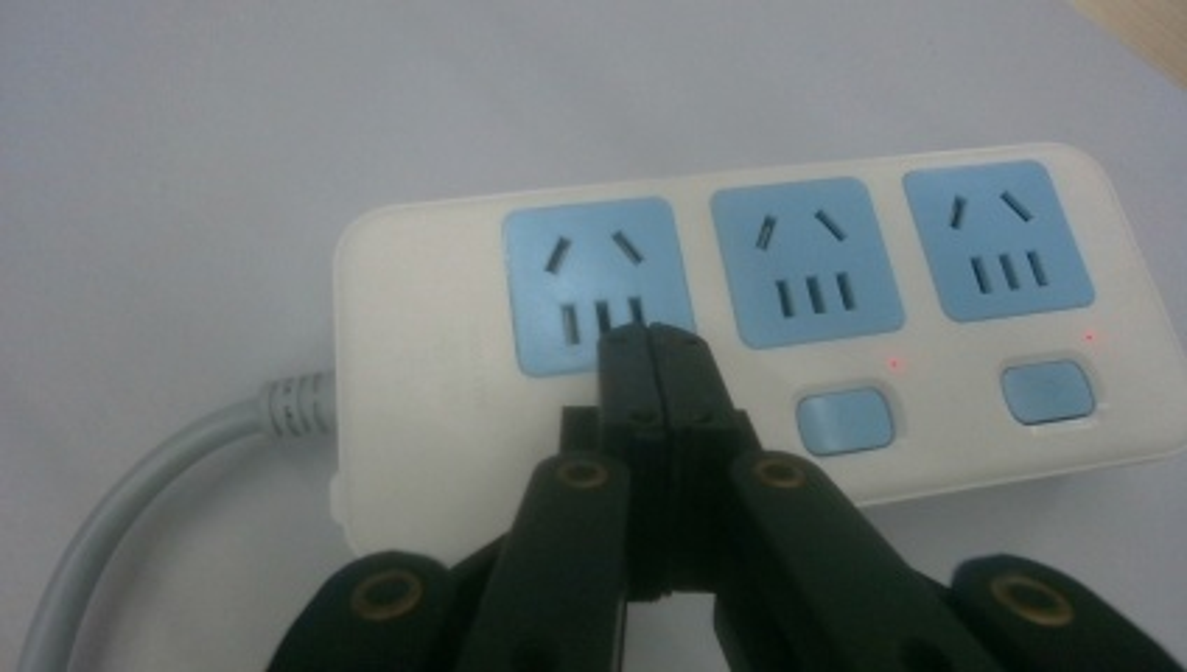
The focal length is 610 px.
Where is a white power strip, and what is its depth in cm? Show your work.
Location: (757, 329)
Edges: (341, 393), (1159, 302)
Size in the image = sqrt((1159 - 341)^2 + (393 - 302)^2) = 823 px
Physical size: about 16.3 cm
Distance = focal length * physical size / size in the image = 610 * 16.3 / 823 = 12.1 cm
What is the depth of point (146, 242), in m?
0.147
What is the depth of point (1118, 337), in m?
0.121
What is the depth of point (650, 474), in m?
0.077
